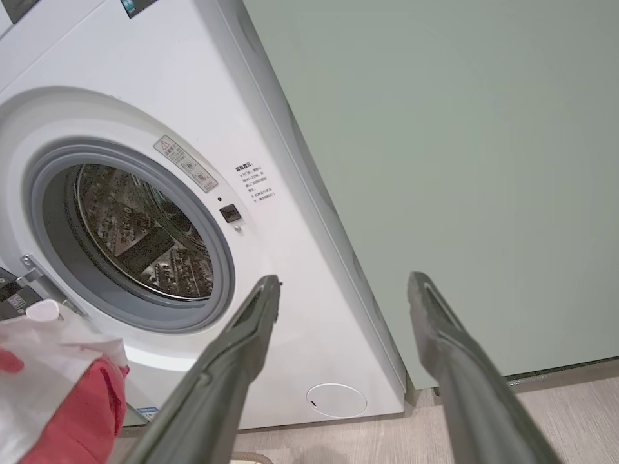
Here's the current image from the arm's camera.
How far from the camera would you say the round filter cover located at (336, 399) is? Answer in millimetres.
571
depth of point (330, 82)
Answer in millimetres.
312
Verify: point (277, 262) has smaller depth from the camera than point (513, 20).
No.
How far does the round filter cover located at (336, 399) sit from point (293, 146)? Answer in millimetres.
459
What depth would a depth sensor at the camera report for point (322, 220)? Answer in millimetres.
400
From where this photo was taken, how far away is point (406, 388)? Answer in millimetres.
563
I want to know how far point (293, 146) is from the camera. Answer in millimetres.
362
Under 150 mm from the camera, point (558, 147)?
No.
